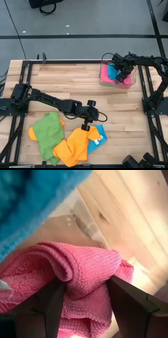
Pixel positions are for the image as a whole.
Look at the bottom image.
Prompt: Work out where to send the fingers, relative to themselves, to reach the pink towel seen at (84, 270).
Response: 0.4 centimeters left, 1.6 centimeters up, 1.4 centimeters back

